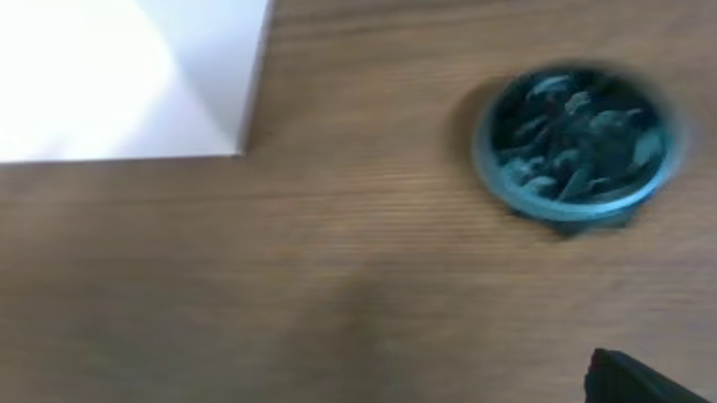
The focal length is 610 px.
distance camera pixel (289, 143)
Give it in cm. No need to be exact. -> 24 centimeters
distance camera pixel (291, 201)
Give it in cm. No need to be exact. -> 23 centimeters
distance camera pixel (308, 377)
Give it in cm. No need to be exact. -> 20 centimeters
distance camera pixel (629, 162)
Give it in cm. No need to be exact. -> 18 centimeters
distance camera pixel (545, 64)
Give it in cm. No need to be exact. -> 23 centimeters
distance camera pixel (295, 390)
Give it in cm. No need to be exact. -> 19 centimeters
